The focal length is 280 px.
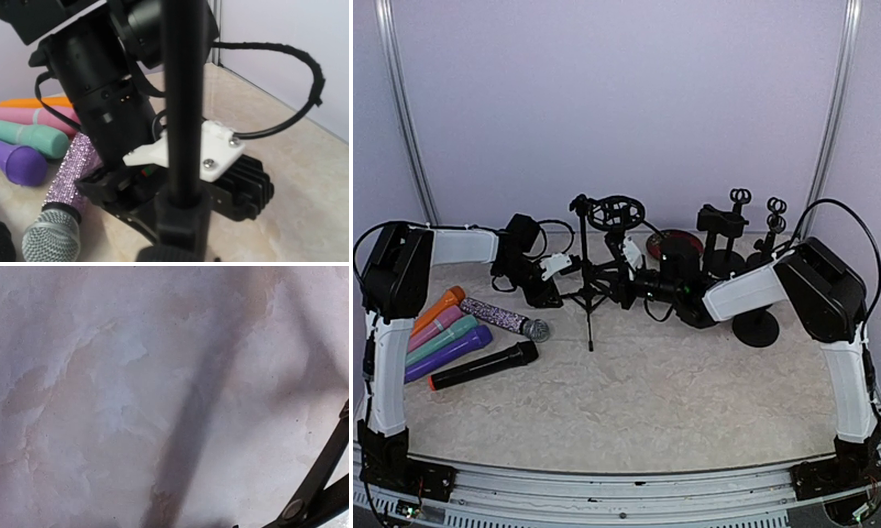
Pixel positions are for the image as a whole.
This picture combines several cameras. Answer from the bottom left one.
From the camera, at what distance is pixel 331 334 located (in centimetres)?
9.9

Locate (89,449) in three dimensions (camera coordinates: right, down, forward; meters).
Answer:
(-0.032, 0.020, 0.103)

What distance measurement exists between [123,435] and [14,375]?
0.056 metres

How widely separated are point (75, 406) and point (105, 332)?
3.1 centimetres

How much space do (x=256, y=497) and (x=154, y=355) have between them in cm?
6.5

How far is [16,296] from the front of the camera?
0.373 feet

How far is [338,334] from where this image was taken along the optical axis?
0.324 feet

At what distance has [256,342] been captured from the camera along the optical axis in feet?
0.333

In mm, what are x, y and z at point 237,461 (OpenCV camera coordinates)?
(23, 23, 98)

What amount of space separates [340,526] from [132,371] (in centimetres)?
10.3

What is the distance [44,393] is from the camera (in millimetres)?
107

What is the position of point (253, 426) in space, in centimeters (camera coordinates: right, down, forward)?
(2.8, 1.1, 9.8)

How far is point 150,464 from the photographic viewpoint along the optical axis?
100mm

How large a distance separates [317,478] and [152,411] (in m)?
0.061

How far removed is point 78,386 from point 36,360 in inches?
0.94

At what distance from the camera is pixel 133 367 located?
105 millimetres

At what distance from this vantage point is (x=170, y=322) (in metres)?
0.105

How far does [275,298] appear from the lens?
0.103 m
